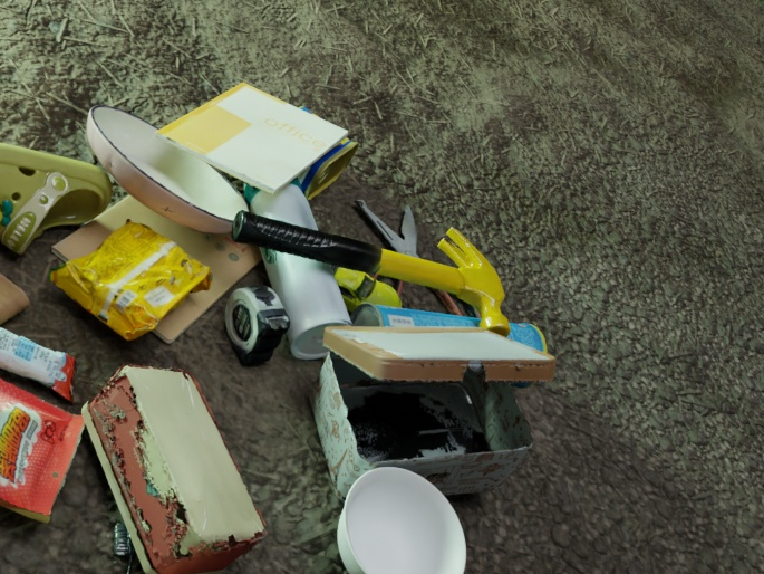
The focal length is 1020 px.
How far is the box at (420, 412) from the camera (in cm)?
92.7
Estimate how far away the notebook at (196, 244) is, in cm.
104.0
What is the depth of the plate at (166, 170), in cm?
103.6
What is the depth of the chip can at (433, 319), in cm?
107.2
